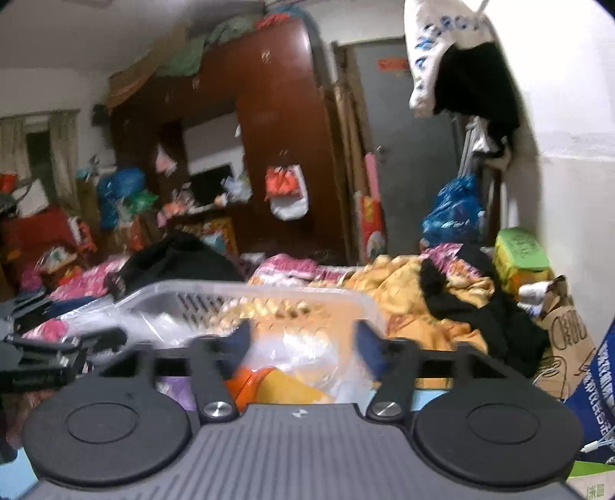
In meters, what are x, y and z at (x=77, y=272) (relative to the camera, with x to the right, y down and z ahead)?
(-2.199, 0.144, 2.123)

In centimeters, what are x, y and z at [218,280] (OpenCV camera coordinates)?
(-41.5, 11.1, 132.4)

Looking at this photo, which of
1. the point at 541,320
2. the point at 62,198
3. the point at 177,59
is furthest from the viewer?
the point at 62,198

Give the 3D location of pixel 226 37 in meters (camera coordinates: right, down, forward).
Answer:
(-0.720, -2.010, 1.990)

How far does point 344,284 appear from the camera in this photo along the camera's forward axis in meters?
1.16

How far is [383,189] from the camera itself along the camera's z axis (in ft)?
7.94

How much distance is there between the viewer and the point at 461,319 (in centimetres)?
72.2

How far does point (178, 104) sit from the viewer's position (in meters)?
2.38

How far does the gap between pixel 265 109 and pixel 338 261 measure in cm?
145.3

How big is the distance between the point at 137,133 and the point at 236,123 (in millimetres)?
1179

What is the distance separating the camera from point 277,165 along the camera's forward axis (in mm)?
2347

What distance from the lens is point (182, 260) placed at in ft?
4.29

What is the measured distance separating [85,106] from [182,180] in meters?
1.87

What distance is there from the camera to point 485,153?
101.6 cm

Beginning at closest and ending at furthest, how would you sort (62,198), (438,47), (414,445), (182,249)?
(414,445), (438,47), (182,249), (62,198)

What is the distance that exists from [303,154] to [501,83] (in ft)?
5.50

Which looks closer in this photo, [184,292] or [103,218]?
[184,292]

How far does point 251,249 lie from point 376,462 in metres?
2.71

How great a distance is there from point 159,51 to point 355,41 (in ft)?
6.79

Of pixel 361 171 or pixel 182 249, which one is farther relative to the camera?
pixel 361 171

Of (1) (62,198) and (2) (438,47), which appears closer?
(2) (438,47)

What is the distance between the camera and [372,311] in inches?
8.55

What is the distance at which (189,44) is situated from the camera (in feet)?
6.85
